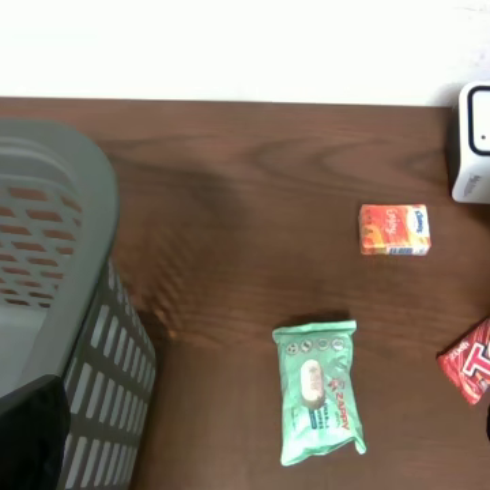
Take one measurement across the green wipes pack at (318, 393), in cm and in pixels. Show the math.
Real size ≈ 11.8 cm
Edges: (313, 324), (323, 453)
Size in pixels = √((323 − 313)² + (453 − 324)²) = 129 px
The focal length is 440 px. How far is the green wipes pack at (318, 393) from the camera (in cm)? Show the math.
Depth = focal length × real size ÷ size in pixels = 440 × 11.8 ÷ 129 = 40.2 cm
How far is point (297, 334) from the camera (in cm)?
44.4
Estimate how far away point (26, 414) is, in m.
0.083
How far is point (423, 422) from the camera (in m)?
0.424
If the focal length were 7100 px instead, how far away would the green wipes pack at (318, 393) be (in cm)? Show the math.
Depth = focal length × real size ÷ size in pixels = 7100 × 11.8 ÷ 129 = 649.5 cm
